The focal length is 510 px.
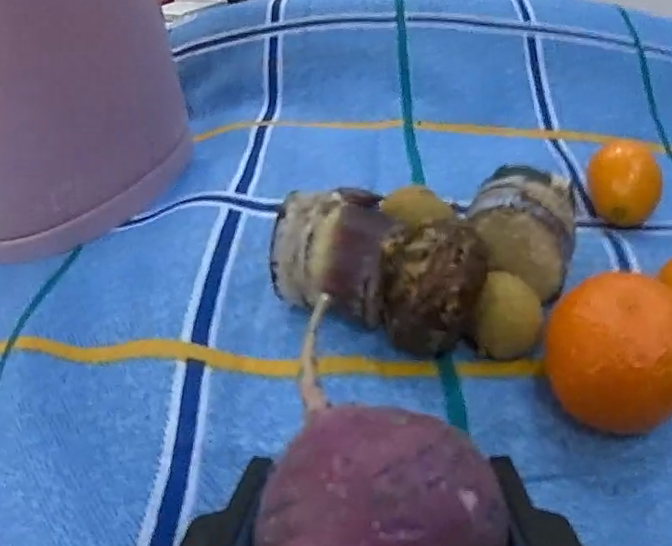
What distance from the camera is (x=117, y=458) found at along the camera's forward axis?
126mm

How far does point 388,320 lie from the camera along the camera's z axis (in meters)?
0.143

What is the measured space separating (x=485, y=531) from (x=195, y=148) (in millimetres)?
240

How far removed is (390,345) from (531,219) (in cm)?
5.8

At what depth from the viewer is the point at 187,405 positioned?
0.455ft

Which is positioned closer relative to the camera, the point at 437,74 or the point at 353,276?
the point at 353,276

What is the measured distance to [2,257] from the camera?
8.01 inches

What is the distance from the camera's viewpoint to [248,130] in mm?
264

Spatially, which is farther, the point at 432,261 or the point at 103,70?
the point at 103,70

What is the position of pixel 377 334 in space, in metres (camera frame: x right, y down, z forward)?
(0.013, 0.019, 0.156)

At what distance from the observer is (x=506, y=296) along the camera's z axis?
5.55 inches

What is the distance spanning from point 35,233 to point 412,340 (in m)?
0.172

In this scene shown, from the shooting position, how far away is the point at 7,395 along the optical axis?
145 mm

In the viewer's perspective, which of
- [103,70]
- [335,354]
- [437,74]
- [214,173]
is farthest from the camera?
[437,74]

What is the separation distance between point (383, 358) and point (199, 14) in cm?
28.4

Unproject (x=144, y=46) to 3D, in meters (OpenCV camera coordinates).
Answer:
(-0.087, -0.104, 0.202)

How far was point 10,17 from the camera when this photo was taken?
0.483 ft
